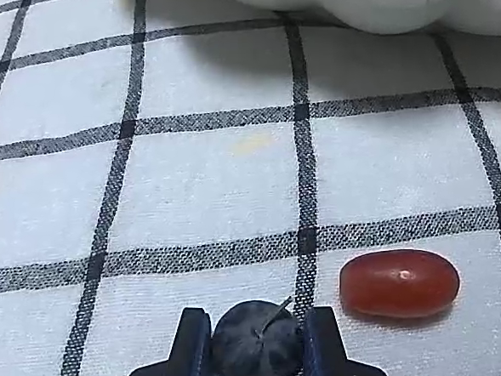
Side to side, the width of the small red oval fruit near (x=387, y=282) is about 0.7 inches.
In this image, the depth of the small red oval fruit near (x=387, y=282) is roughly 4.8 inches.
